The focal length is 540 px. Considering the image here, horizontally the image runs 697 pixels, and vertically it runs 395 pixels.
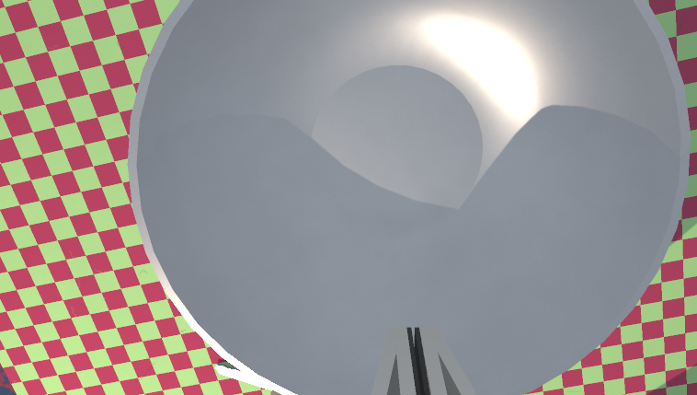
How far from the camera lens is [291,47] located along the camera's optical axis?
0.702 ft

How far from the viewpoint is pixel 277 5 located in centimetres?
19.5

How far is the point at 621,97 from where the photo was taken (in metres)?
0.191

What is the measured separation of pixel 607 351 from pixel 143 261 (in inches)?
9.24

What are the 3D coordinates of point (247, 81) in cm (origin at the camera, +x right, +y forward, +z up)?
(-4.0, 21.3, 4.5)

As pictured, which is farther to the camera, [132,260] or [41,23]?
[132,260]

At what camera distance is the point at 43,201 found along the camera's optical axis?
25.5 centimetres

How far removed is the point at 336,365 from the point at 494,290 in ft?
0.249

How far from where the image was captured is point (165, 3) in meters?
0.225

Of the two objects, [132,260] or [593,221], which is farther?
[132,260]

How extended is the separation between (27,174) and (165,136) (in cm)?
10.1

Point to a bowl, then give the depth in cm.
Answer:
(407, 174), 24.0 cm

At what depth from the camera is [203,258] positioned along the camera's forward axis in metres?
0.215

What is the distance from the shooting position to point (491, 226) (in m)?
0.242

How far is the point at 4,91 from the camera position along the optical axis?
9.40 inches

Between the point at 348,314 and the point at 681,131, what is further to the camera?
the point at 348,314

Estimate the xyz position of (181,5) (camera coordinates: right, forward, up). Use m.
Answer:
(-0.050, 0.165, 0.058)

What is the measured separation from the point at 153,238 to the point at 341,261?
0.089 metres
